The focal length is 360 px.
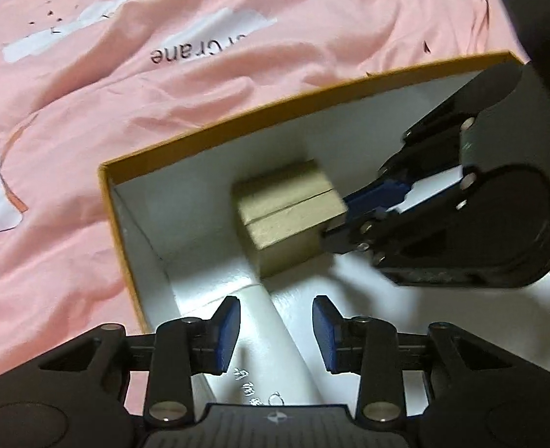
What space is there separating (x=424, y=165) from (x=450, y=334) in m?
0.11

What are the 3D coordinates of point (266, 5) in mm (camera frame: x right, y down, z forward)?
(-10, -269, 394)

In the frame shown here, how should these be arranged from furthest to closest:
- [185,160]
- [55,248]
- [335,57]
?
[335,57] → [55,248] → [185,160]

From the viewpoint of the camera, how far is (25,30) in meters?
0.43

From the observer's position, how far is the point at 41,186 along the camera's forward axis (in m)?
0.23

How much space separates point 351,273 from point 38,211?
225 mm

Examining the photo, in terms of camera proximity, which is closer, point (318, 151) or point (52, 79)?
point (318, 151)

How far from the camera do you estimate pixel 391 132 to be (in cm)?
24.0

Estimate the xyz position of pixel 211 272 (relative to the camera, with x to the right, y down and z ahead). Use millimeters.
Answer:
(-42, 32, 240)

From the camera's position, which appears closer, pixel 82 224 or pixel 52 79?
pixel 82 224

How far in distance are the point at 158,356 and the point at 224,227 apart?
0.558ft

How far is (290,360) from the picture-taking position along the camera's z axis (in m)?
0.21

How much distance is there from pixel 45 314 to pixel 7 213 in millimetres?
92

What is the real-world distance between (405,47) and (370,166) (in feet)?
0.66

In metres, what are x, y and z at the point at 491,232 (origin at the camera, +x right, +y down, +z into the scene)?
(0.074, 0.003, 0.110)

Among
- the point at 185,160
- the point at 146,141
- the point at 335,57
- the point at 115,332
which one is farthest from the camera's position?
the point at 335,57

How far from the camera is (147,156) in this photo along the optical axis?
0.570ft

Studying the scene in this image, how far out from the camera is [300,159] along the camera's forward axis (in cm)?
22.7

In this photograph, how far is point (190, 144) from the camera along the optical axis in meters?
0.18

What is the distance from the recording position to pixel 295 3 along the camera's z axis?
1.315 feet

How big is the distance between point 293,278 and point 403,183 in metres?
0.10

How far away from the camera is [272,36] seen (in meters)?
0.34

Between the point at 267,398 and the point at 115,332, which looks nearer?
the point at 115,332
